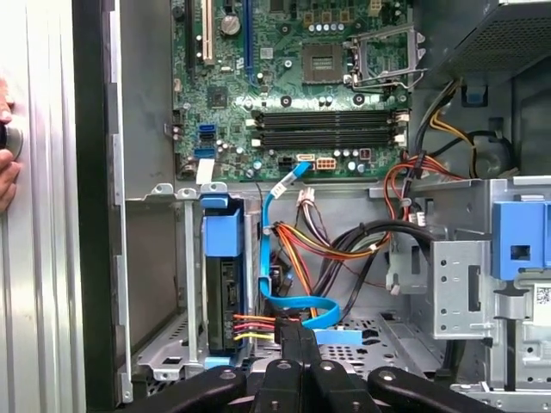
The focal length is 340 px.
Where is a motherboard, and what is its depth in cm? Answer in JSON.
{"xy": [286, 82], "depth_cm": 35.5}
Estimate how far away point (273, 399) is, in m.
0.09
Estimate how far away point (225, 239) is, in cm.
22.1
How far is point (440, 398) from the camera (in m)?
0.09
